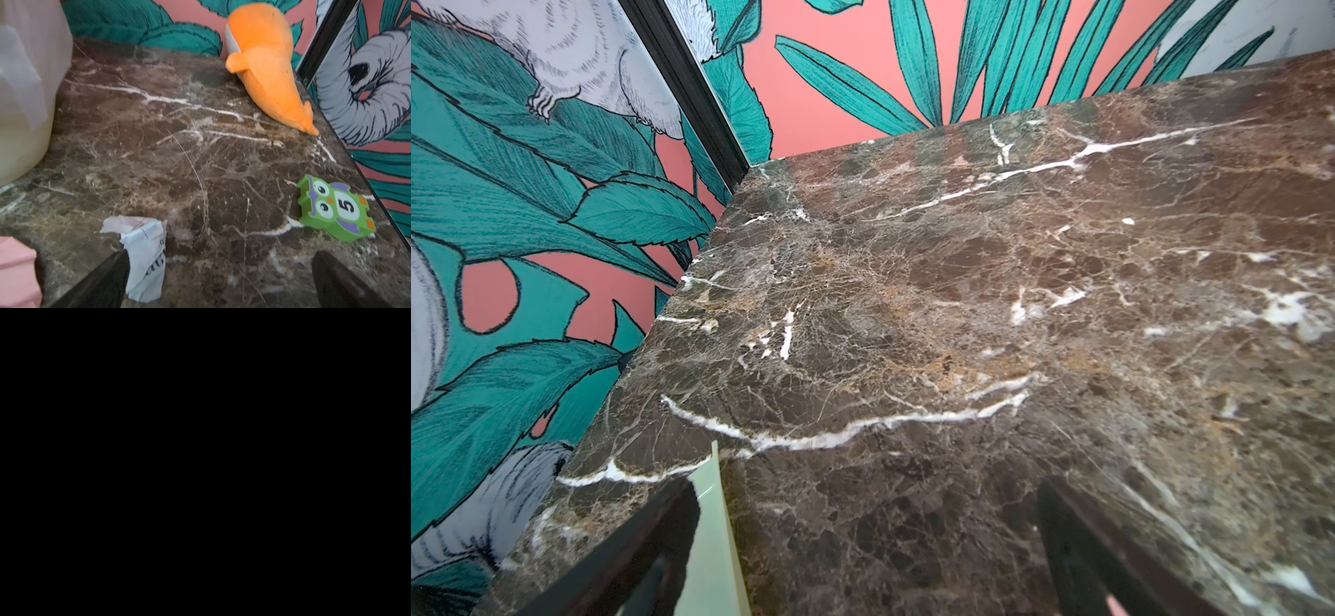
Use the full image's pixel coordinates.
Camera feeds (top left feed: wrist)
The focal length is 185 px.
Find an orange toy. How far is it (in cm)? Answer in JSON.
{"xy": [266, 62], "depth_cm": 25.5}
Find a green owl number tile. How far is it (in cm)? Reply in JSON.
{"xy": [334, 210], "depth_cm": 18.2}
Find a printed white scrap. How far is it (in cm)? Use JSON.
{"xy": [145, 258], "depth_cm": 13.3}
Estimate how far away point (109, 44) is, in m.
0.322
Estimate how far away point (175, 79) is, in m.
0.297
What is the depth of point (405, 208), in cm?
25.8
